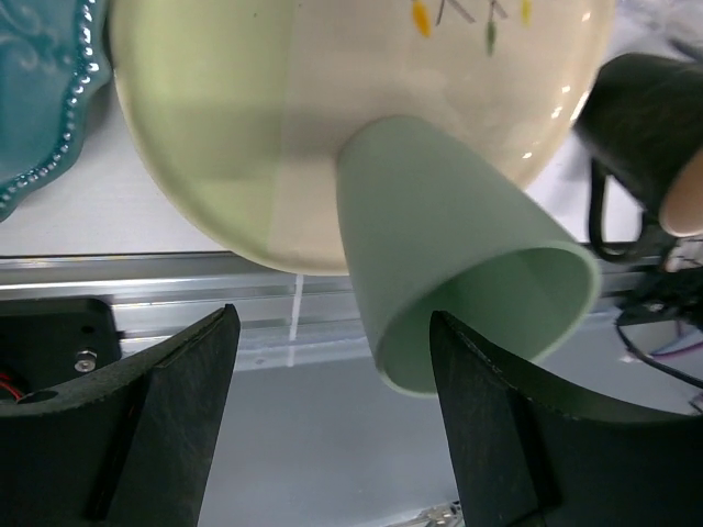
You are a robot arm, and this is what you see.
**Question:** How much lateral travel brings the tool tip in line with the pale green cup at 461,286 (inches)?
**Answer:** right: 2.1

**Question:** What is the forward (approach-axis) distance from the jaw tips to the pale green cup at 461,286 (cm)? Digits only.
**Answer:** 2.8

